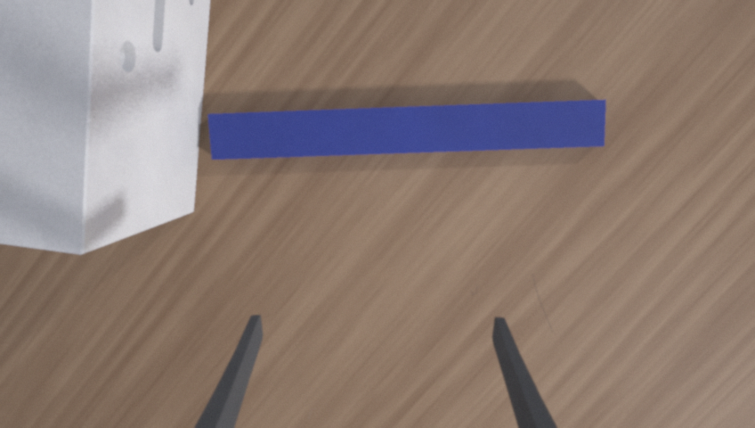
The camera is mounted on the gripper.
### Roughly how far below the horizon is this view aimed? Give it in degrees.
81

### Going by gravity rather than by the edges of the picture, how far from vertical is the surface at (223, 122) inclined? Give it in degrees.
90

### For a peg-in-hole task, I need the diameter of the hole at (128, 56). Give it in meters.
0.009

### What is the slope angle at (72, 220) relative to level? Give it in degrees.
0

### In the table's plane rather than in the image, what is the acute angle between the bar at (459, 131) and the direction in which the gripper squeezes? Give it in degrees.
2

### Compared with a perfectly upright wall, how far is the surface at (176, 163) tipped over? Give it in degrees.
0

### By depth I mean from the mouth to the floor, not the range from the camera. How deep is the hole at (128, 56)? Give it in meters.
0.003

